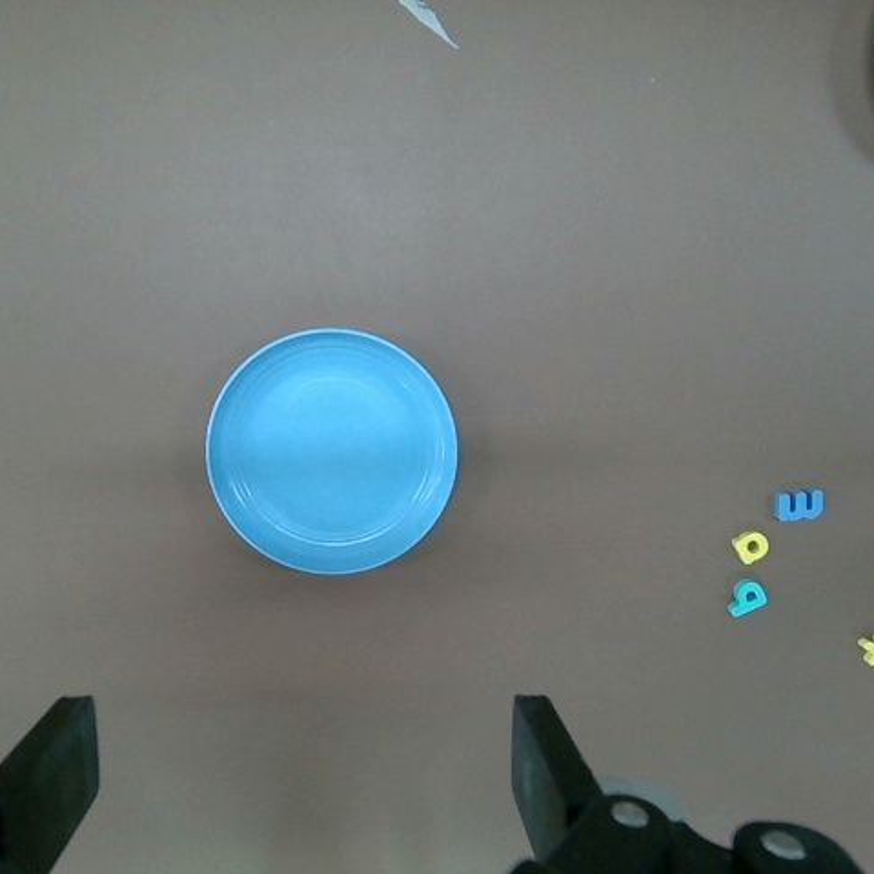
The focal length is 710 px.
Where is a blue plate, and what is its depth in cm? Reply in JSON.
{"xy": [332, 426], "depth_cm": 56.9}
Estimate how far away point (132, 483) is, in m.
0.58
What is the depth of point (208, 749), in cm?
62.7
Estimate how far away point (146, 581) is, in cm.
59.8
